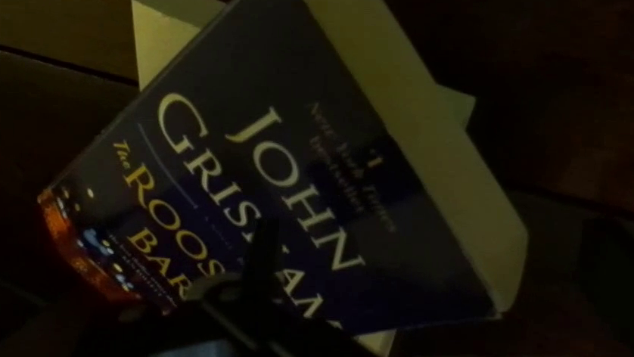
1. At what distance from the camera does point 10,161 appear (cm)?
The camera is 37 cm from point 10,161.
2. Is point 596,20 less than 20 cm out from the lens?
yes
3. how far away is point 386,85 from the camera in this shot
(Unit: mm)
Around 136 mm.
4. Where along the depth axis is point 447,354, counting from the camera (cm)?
24 cm, roughly.
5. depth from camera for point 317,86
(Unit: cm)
Approximately 14 cm.
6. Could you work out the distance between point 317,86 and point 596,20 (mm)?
roughly 82 mm
